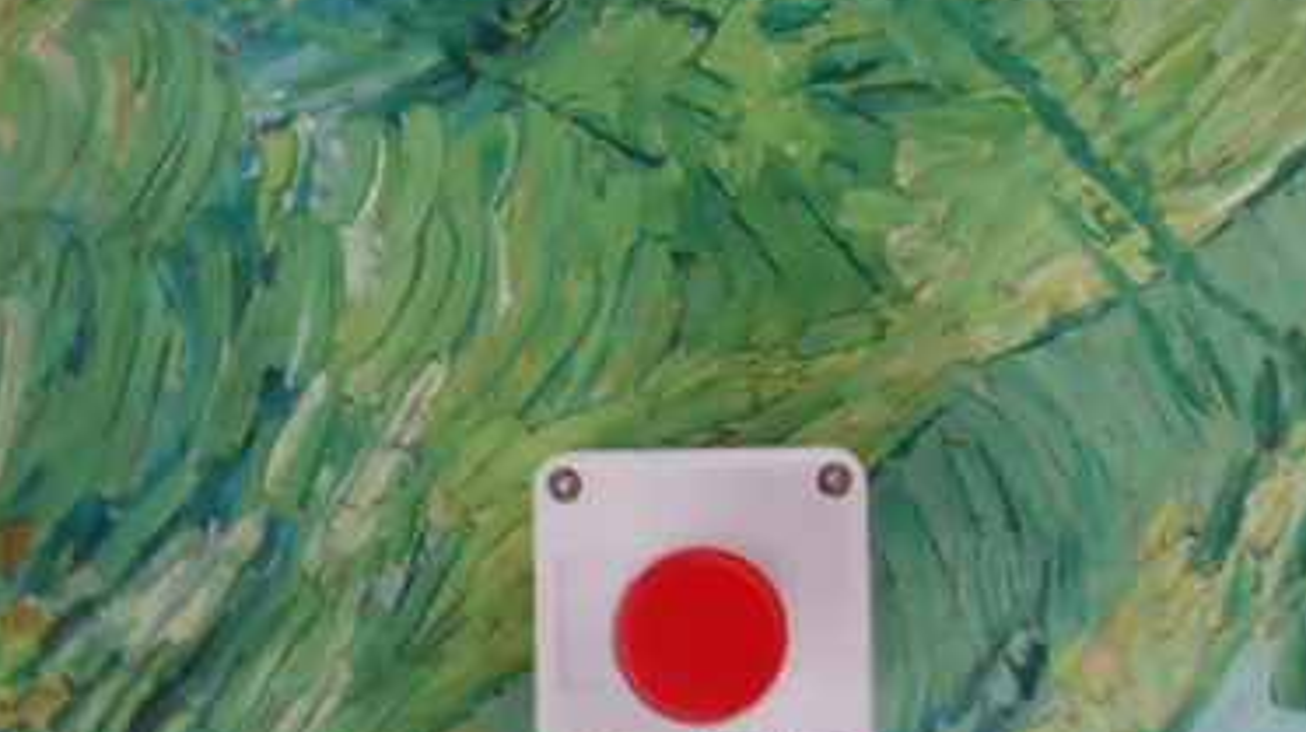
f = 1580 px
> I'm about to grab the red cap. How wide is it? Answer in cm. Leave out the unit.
3.4
